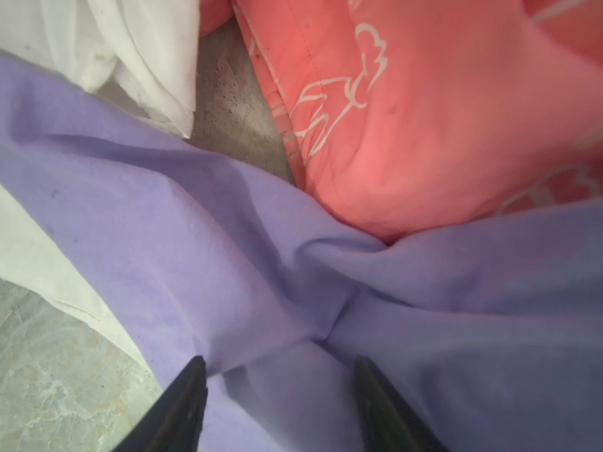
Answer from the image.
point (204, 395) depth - 9 cm
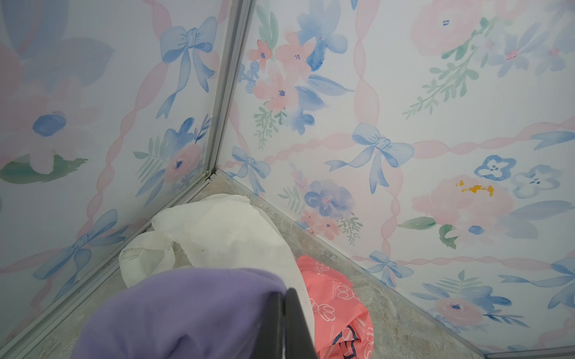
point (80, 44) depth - 22 cm
